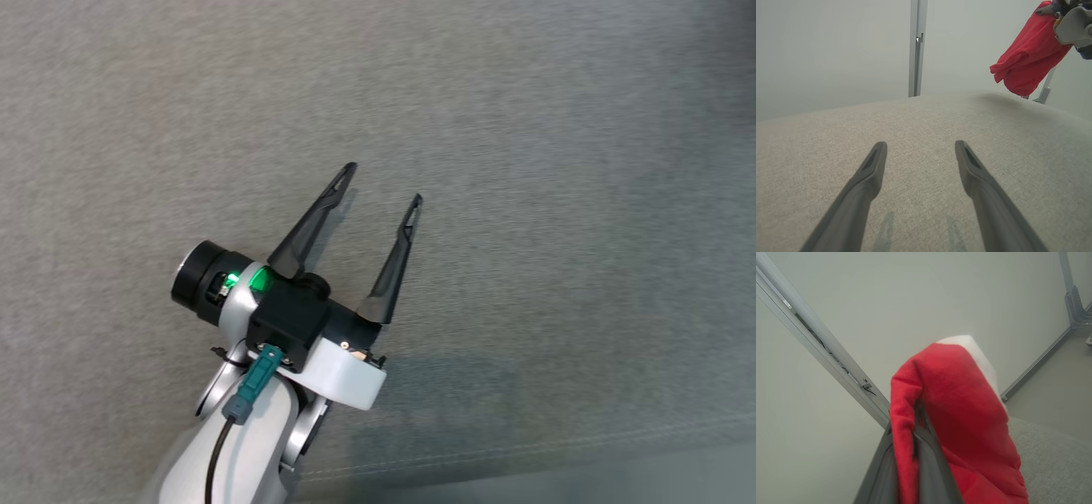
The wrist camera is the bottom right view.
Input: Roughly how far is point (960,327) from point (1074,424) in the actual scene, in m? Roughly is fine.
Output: Roughly 0.50 meters.
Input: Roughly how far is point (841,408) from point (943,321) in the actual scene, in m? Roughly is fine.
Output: Roughly 0.42 meters.
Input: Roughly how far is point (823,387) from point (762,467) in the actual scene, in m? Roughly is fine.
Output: Roughly 0.28 meters.
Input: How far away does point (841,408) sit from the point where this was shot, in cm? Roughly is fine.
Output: The camera is 48 centimeters from point (841,408).
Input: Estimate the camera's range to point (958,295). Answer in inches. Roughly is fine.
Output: Roughly 23 inches from the viewpoint.
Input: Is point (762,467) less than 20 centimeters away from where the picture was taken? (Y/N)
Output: N.
